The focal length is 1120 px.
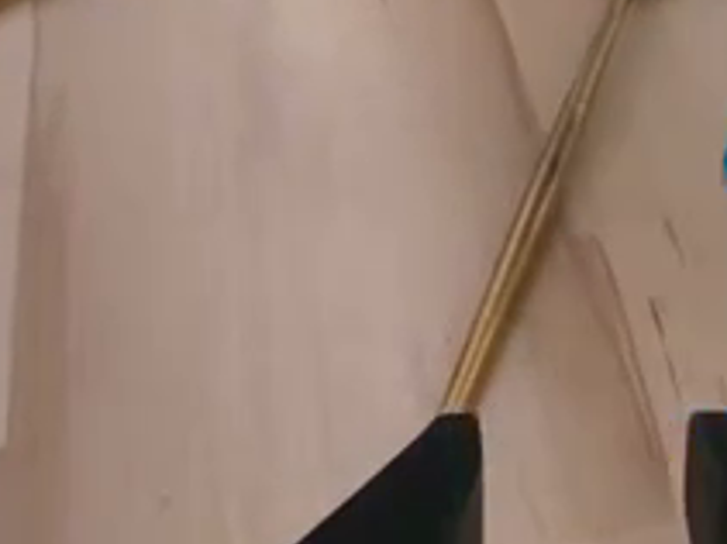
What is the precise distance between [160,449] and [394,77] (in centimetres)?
12.0

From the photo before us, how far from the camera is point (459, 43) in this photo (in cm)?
30.9

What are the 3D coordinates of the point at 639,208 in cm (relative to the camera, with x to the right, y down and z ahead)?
(6.6, -1.5, 26.0)

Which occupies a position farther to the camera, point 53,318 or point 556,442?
point 53,318

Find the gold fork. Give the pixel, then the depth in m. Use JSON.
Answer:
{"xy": [566, 153], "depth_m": 0.274}

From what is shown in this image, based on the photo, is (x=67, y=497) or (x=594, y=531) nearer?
(x=594, y=531)

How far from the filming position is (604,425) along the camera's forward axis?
0.227 m

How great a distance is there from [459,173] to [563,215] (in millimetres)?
30

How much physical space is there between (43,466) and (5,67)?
0.476 ft

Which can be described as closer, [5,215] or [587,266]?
[587,266]

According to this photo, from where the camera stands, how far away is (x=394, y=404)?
243 millimetres

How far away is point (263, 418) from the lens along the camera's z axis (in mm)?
250

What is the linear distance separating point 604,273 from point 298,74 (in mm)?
114

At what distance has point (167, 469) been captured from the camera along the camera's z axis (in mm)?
248

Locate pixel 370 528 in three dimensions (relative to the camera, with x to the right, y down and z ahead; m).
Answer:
(0.001, 0.018, 0.079)

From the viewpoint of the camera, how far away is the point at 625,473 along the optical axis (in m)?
0.220

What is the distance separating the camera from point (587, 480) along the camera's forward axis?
0.221 meters

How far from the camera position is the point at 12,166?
321mm
